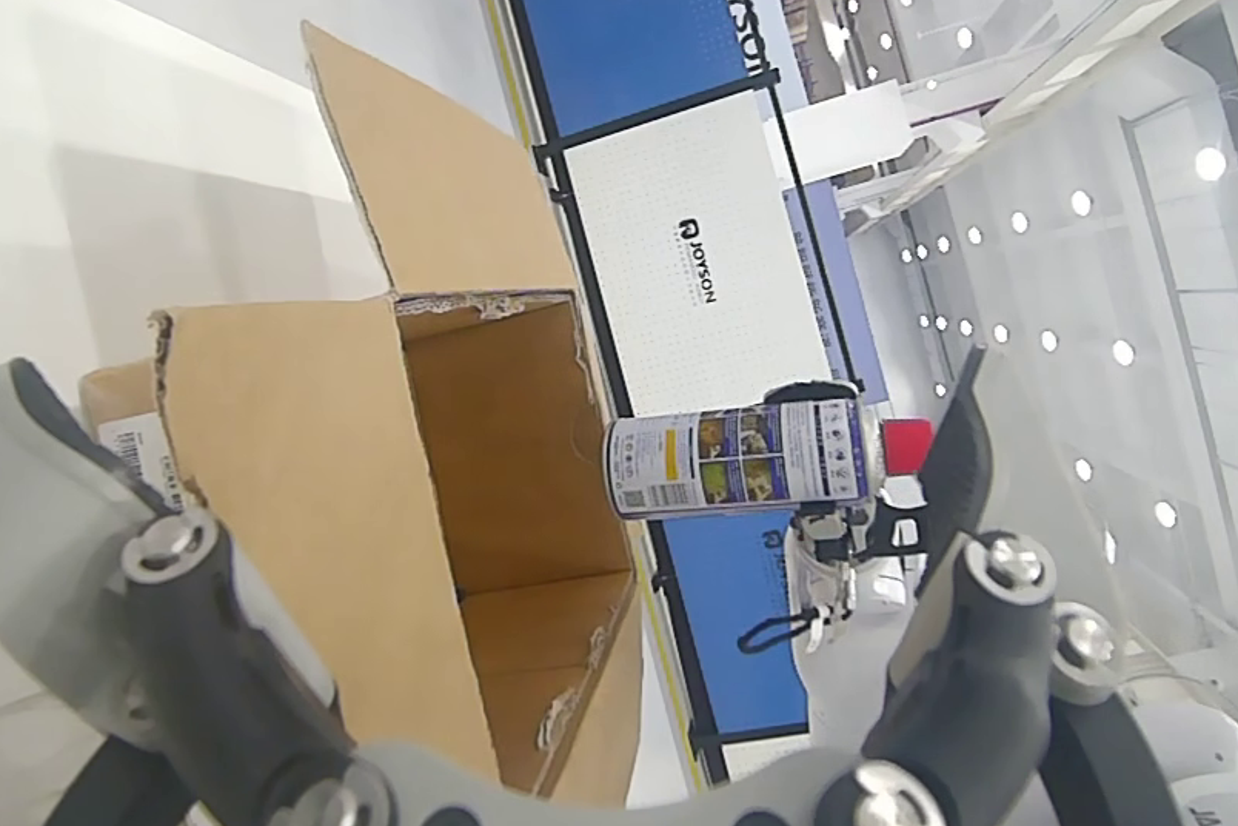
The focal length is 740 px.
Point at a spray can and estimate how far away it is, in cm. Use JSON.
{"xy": [732, 463], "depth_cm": 43.4}
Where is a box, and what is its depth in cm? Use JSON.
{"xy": [316, 455], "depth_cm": 22.1}
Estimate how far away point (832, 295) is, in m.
3.31
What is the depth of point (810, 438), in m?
0.42
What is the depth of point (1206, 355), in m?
4.72
